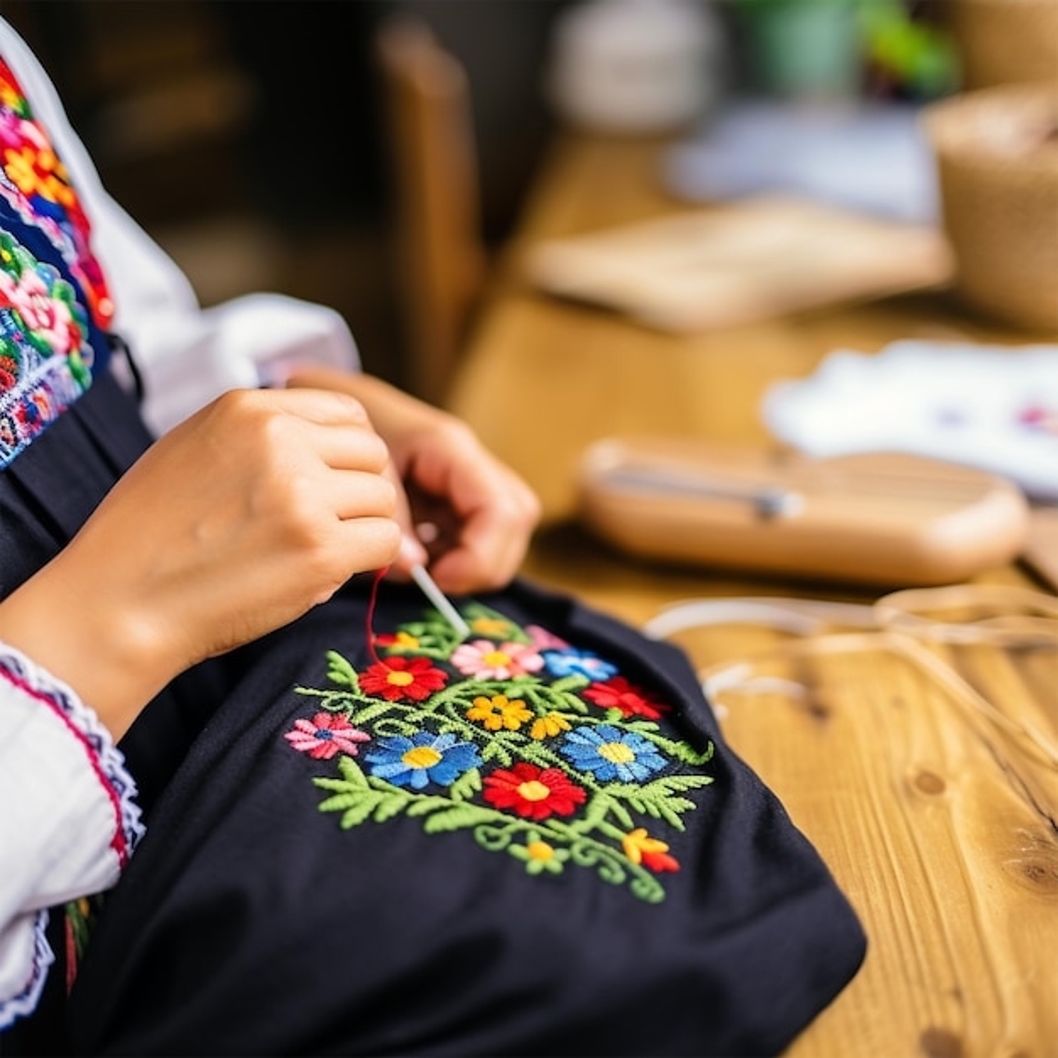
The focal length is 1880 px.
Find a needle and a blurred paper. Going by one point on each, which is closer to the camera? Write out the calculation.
Needle: at (440, 600), depth ~ 90.0 cm
Blurred paper: at (739, 262), depth ~ 143.1 cm
Comparison: 90.0 < 143.1
Answer: needle
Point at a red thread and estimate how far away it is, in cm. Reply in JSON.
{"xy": [372, 617], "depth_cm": 89.2}
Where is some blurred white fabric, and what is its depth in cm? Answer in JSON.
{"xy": [812, 156], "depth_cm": 167.2}
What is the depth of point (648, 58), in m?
1.901
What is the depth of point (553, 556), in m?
1.044
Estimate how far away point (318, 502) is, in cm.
80.1
